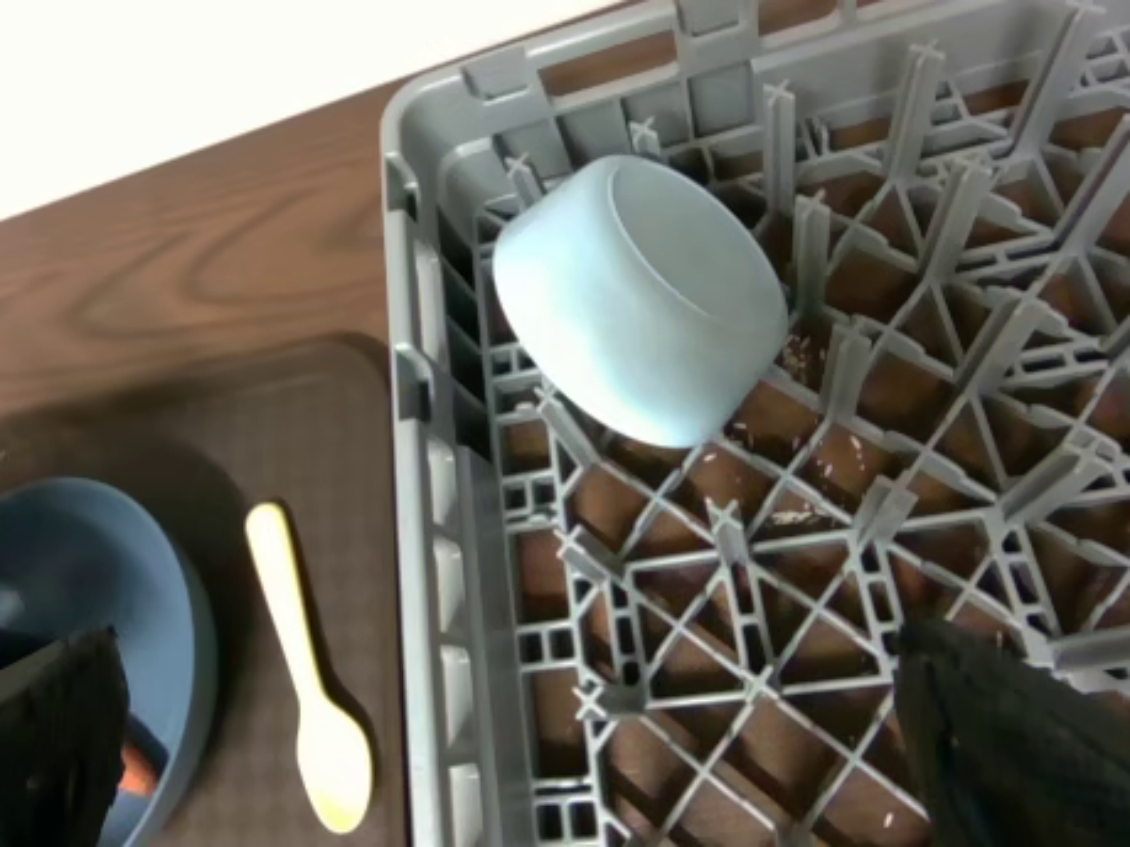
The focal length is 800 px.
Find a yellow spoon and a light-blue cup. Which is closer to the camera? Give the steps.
Yellow spoon: pixel (331, 744), depth: about 35.6 cm
Light-blue cup: pixel (641, 296), depth: about 28.2 cm
Compare the depths: 28.2 < 35.6
Closer to the camera: light-blue cup
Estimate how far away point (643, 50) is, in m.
0.356
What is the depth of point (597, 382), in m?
0.285
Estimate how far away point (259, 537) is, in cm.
40.5
